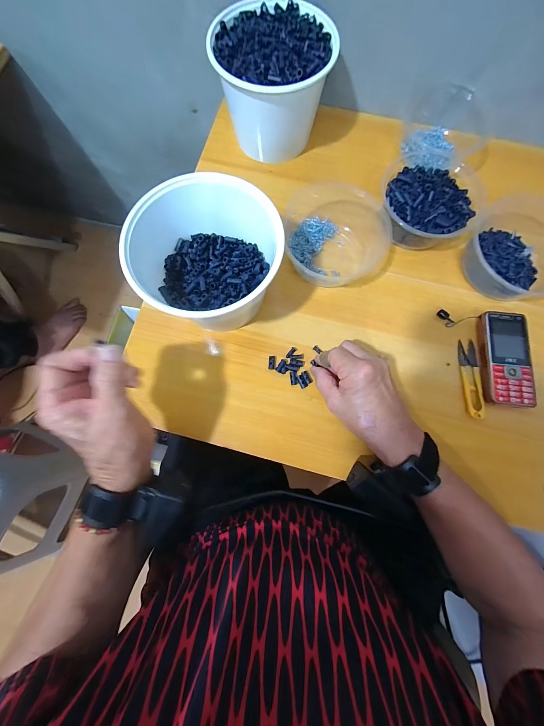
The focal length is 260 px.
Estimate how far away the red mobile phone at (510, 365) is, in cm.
35.1
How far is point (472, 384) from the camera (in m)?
0.348
